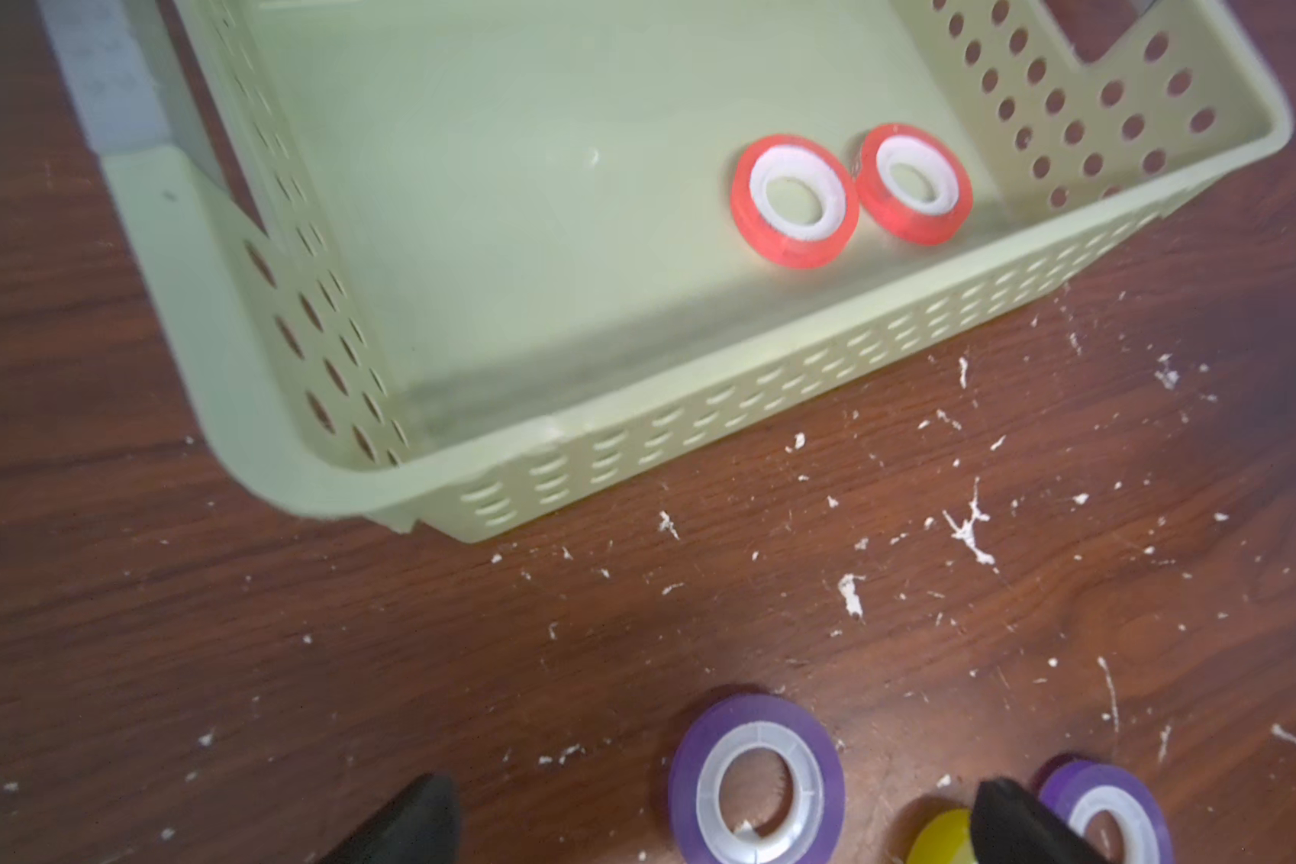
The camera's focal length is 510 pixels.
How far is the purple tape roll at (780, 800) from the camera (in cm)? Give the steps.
Actual size ≈ 5.5 cm
Edge pixels: (668, 800), (844, 800)
Apparent size = 844 - 668 = 176 px
Depth = focal length * actual size / apparent size = 510 * 5.5 / 176 = 15.9 cm
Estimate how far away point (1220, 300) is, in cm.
28.4
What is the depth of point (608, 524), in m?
0.17
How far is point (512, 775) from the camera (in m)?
0.14
